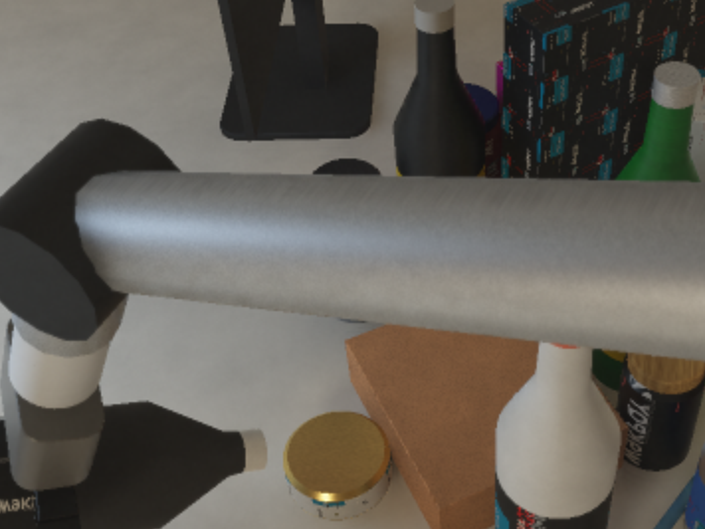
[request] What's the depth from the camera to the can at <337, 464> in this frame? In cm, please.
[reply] Approximately 80.7 centimeters.
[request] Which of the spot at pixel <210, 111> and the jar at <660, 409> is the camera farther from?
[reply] My answer is the spot at pixel <210, 111>.
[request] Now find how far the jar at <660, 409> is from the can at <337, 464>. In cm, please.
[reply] Around 25.0 centimeters.
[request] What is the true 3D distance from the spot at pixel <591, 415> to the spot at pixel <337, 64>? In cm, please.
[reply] approx 73.7 centimeters
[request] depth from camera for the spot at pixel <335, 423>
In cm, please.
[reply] About 83.5 centimeters.
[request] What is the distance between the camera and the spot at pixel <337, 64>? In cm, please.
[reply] Around 123.3 centimeters.
